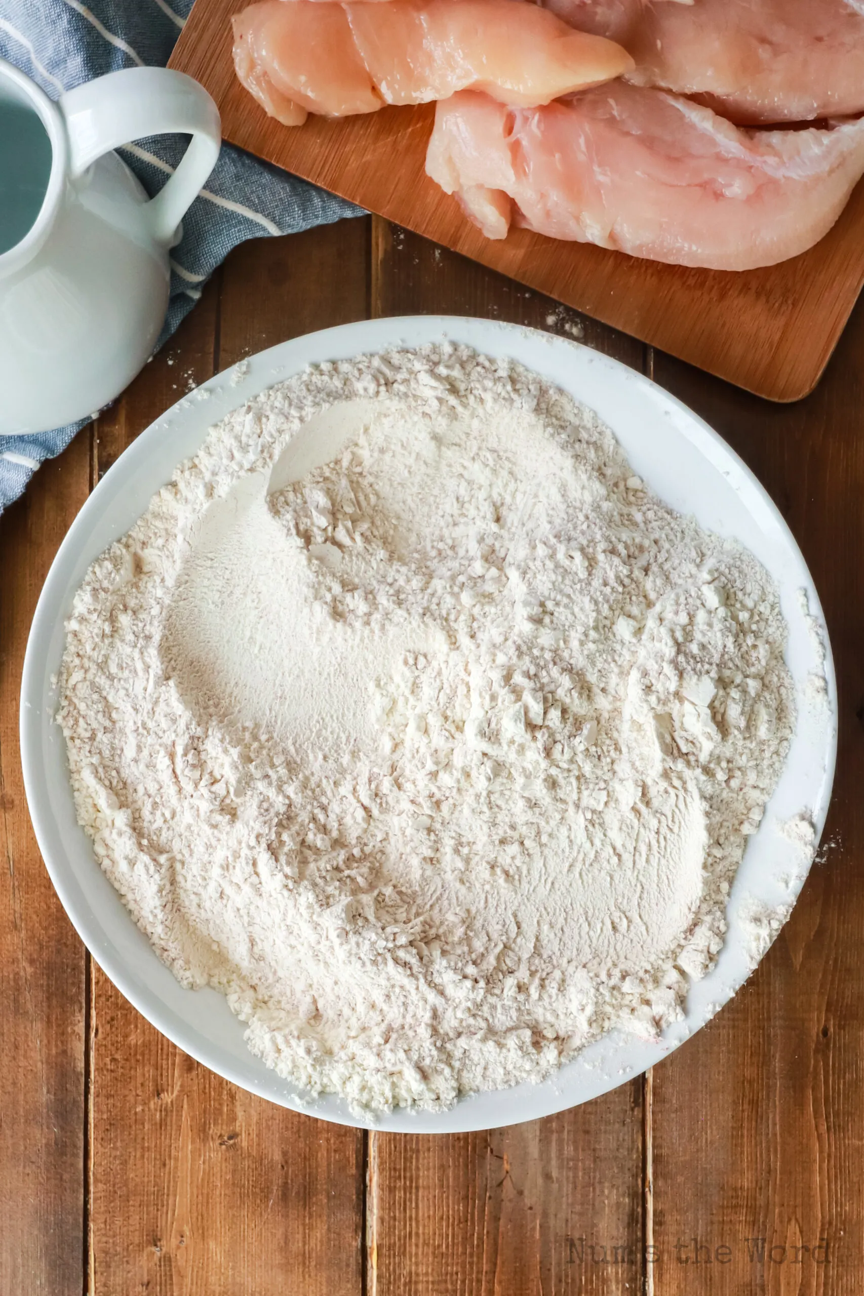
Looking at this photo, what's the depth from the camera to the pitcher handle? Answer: 0.377 meters
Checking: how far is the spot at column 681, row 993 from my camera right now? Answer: 0.438 meters
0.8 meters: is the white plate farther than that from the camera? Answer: Nope
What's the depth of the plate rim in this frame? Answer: 0.445 meters
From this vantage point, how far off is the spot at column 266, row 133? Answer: 0.486 meters
